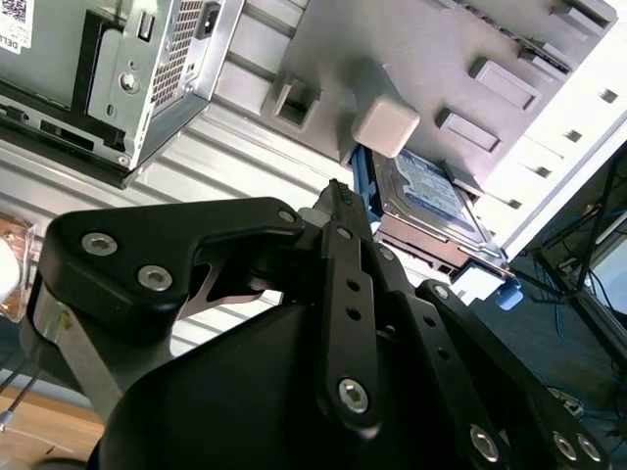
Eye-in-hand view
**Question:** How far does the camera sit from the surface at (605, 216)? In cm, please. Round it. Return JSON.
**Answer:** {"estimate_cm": 111}

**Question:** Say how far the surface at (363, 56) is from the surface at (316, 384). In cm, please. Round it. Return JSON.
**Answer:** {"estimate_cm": 31}

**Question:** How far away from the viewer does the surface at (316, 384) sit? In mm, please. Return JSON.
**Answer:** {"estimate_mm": 66}

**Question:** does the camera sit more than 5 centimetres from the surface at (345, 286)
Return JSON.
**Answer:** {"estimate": true}

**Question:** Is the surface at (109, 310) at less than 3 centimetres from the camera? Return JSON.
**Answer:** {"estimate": false}

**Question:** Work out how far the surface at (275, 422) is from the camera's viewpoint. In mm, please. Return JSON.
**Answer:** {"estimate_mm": 64}

